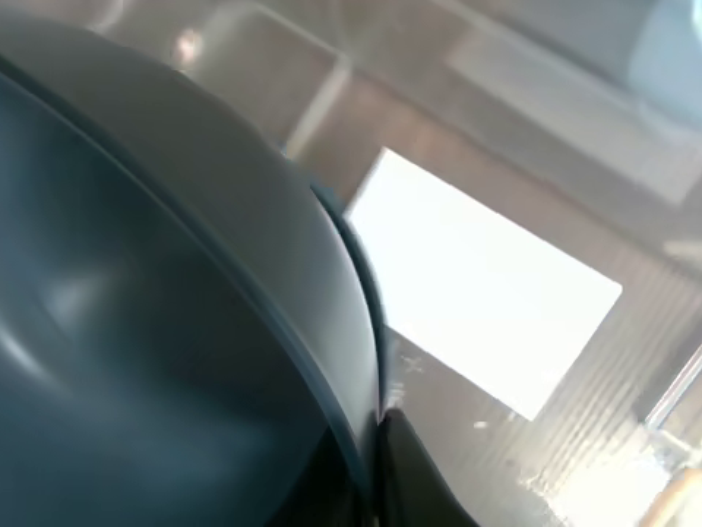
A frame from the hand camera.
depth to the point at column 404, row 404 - 22.3 cm
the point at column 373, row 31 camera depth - 23.3 cm
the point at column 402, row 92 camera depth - 23.0 cm
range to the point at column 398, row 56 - 23.1 cm
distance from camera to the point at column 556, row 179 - 21.4 cm
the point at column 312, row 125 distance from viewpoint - 23.8 cm
